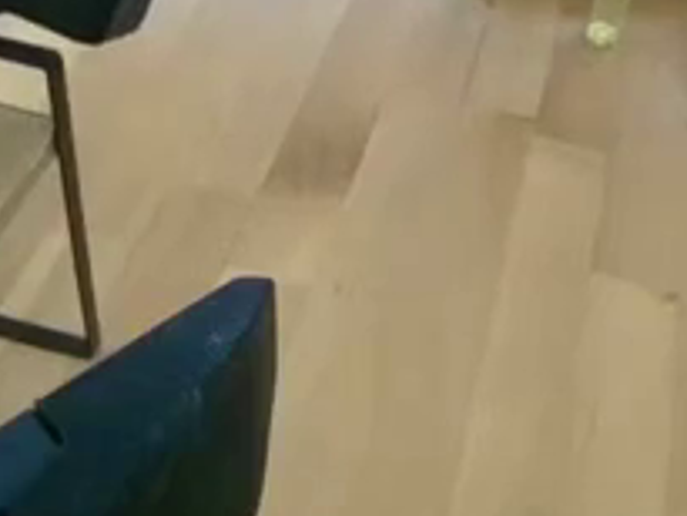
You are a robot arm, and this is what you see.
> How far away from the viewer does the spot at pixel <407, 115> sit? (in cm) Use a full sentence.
From the look of it, the spot at pixel <407, 115> is 67.8 cm from the camera.
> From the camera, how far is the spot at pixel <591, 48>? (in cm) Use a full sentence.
Measured from the camera, the spot at pixel <591, 48> is 74.6 cm away.
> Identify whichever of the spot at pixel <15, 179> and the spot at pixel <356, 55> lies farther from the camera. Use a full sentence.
Of the spot at pixel <15, 179> and the spot at pixel <356, 55>, the one sitting further away is the spot at pixel <356, 55>.
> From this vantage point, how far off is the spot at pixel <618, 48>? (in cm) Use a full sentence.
In camera coordinates, the spot at pixel <618, 48> has a depth of 74.9 cm.
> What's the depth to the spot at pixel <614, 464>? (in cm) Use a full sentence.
Looking through the camera, the spot at pixel <614, 464> is about 51.3 cm away.
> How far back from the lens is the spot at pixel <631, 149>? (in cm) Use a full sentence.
The distance from the camera to the spot at pixel <631, 149> is 67.3 cm.
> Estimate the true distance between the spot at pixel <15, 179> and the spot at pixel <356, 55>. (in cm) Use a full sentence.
The estimated distance from the spot at pixel <356, 55> to the spot at pixel <15, 179> is 35.5 cm.
